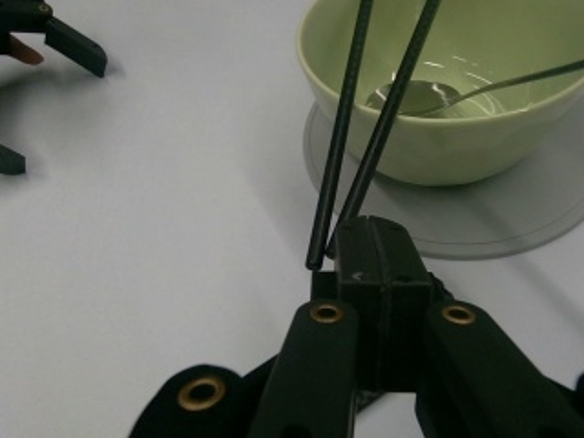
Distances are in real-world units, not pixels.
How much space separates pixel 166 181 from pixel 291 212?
0.258ft

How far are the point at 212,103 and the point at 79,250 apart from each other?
0.394 ft

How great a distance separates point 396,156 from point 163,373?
13.2 centimetres

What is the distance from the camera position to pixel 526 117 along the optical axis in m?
0.12

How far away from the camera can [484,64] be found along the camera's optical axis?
7.84 inches

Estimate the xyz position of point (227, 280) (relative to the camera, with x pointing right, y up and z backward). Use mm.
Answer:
(-30, -29, -190)

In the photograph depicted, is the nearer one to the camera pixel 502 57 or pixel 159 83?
pixel 502 57

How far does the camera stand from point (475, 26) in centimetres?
19.6

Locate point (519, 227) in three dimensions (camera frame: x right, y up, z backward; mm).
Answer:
(101, -4, -168)

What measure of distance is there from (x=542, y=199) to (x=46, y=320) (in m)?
0.24

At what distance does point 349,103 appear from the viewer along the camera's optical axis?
0.417 feet

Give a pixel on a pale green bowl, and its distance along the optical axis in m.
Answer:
(468,81), 0.204 m

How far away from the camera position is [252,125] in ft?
0.81

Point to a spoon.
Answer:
(415, 90)

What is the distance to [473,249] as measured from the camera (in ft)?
0.55

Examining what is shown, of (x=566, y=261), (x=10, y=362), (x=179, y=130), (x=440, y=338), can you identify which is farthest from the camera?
(x=179, y=130)

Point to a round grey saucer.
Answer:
(526,205)

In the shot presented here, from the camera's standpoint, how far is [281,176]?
219mm

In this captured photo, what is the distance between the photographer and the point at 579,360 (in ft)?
0.46

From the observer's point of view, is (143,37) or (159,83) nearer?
(159,83)
